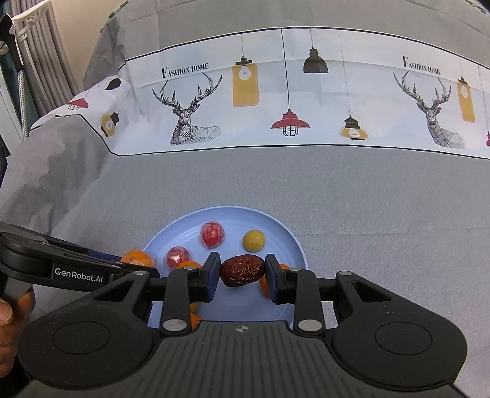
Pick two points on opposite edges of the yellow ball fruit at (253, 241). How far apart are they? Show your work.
True span ≈ 2.7 cm
Edges: (242, 241), (265, 241)
Span in pixels = 265 − 242 = 23 px
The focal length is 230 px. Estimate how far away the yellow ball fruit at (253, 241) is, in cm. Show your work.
Distance from the camera = focal length × true span / span in pixels = 230 × 2.7 / 23 = 27.0 cm
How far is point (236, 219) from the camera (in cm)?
29.5
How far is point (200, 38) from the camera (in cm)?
45.4
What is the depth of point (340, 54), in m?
0.406
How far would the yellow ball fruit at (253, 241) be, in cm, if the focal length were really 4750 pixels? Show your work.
Distance from the camera = focal length × true span / span in pixels = 4750 × 2.7 / 23 = 557.6 cm
